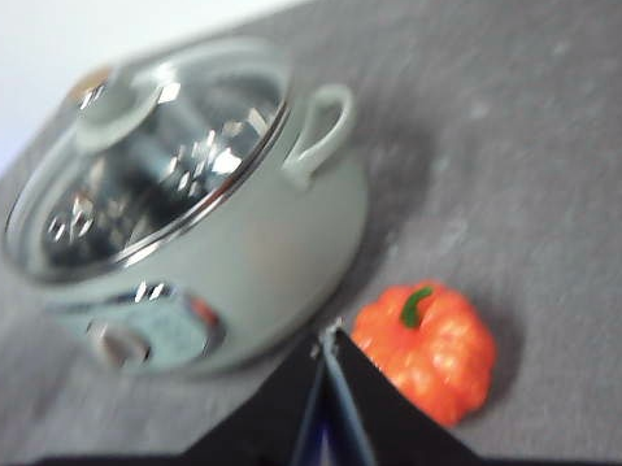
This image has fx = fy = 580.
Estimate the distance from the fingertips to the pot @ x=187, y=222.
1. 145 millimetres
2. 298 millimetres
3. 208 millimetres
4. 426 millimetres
3
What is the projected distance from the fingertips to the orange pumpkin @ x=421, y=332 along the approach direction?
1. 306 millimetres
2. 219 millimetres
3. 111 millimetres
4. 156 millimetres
4
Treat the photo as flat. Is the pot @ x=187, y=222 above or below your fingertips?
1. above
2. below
1
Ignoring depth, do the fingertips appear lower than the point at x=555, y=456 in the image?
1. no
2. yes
1
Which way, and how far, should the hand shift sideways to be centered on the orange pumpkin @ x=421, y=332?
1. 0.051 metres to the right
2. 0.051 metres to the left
1
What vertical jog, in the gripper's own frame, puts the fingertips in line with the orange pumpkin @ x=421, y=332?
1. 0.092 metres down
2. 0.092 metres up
1
